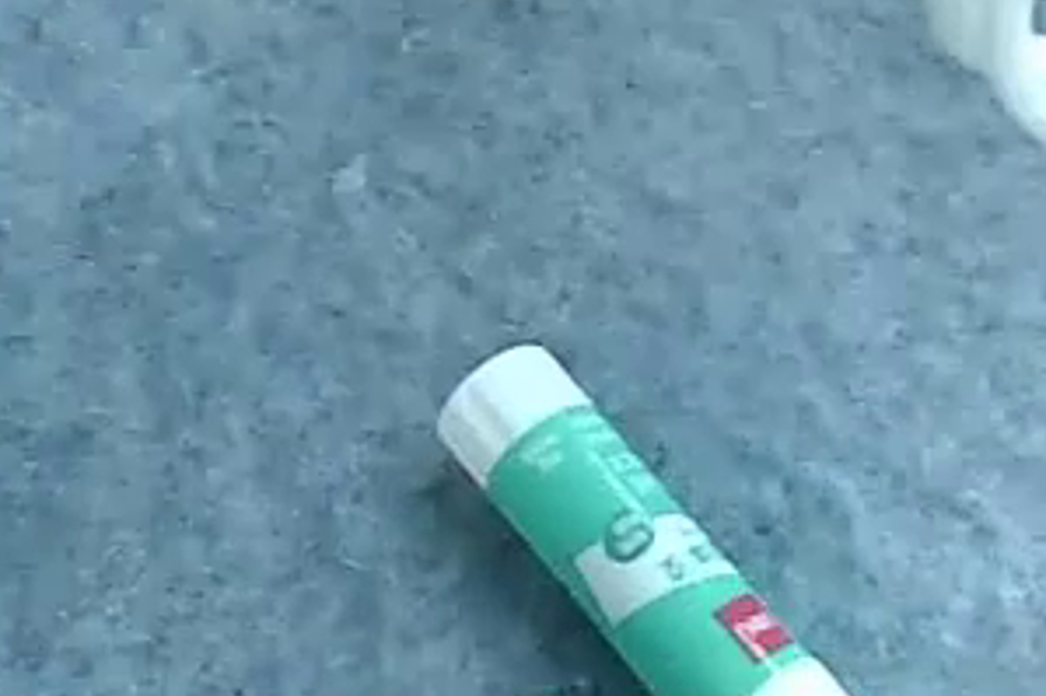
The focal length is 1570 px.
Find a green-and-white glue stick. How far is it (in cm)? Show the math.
Location: (585, 501)
Opposite edges: (617, 648), (722, 556)
Apparent span = sqrt((722 - 617)^2 + (648 - 556)^2) = 140 px
True span: about 1.9 cm
Depth = focal length * true span / apparent span = 1570 * 1.9 / 140 = 21.3 cm
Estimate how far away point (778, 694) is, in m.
0.201
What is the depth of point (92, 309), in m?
0.237
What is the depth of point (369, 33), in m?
0.267
